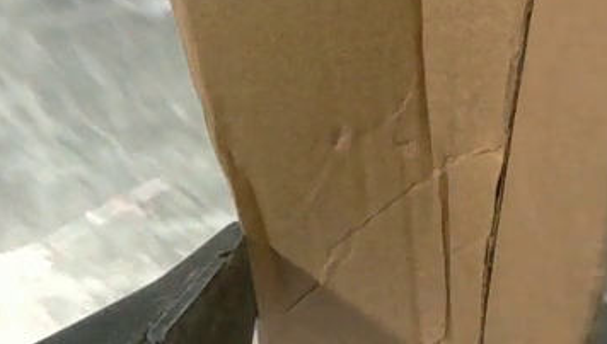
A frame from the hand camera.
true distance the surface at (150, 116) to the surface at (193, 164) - 0.042 m.
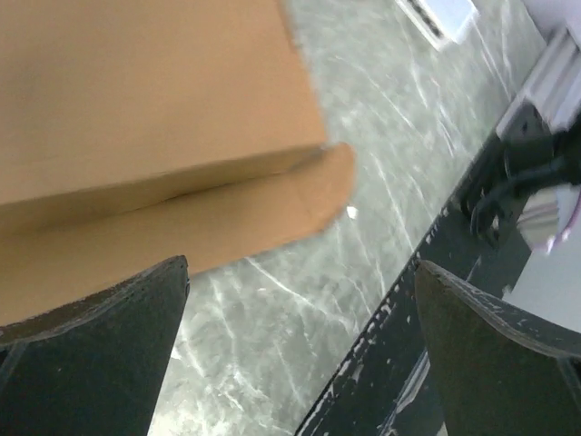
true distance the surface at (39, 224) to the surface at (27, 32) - 0.096 m.
